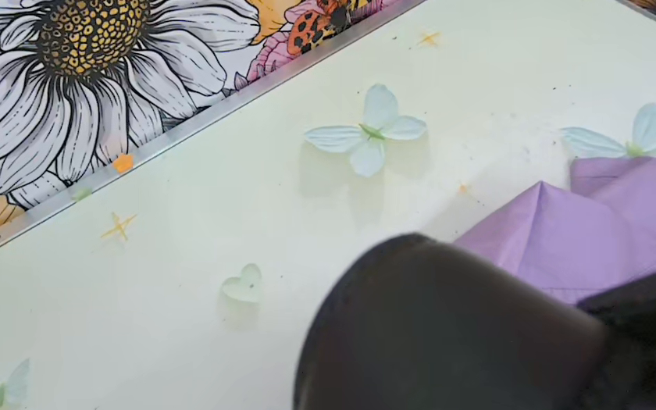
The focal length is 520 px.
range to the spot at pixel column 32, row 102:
17.9 in
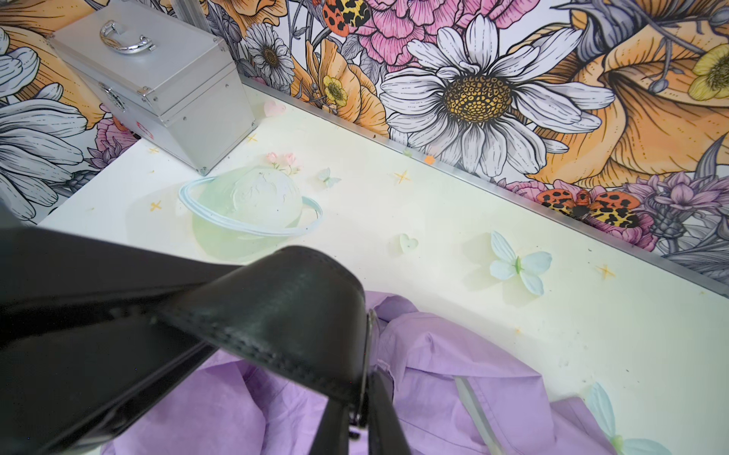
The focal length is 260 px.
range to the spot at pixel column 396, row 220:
18.5 in
